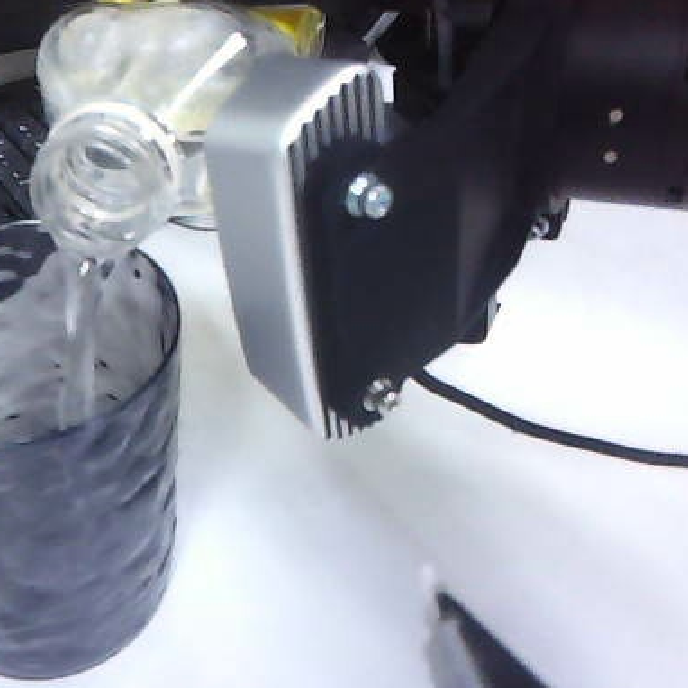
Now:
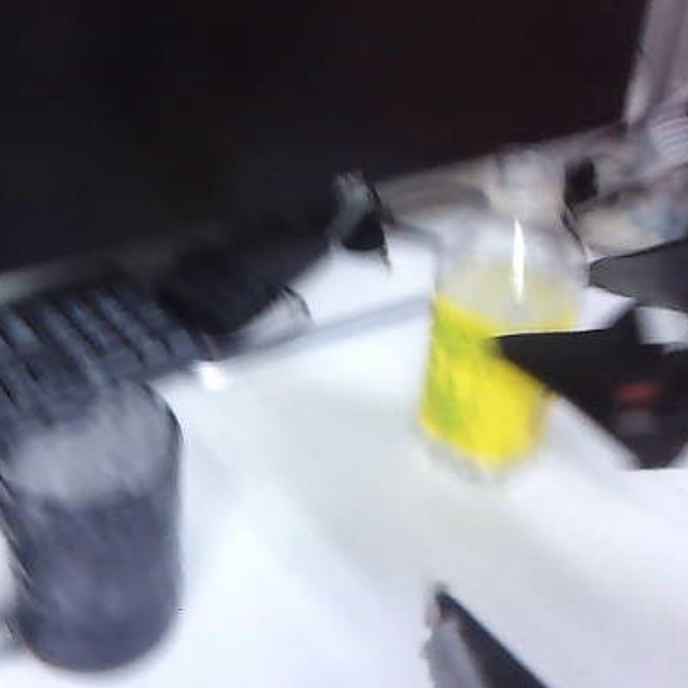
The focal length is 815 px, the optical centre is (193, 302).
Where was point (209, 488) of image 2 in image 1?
[208, 380]
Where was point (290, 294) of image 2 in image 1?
hidden
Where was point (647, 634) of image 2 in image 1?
out of view
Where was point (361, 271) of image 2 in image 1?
hidden
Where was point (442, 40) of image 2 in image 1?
out of view
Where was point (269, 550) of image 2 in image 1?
[297, 473]
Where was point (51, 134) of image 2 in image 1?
out of view
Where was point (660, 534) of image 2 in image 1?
out of view
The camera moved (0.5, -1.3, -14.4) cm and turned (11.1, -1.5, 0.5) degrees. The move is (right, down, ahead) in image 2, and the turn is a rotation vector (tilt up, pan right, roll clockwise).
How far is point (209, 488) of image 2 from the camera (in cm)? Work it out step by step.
In image 1: (208, 380)
Lens distortion: small
Corrected for the turn = (208, 380) rotated by (-11.1, 1.5, -0.5) degrees = (232, 544)
Disparity in y = 544 - 488 = 56 px
Pixels from centre = 544 - 302 = 242 px
Depth = (focal length * move down - pixels from centre * move ahead) / disparity = (815 * (-1.3) - 242 * (-14.4)) / 56 = (-1059.5 - (-3484.8)) / 56 = 2425.3 / 56 = 43.3 cm
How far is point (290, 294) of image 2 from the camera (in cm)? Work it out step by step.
In image 1: hidden, so can't triangulate
Depth by eye: about 59.6 cm
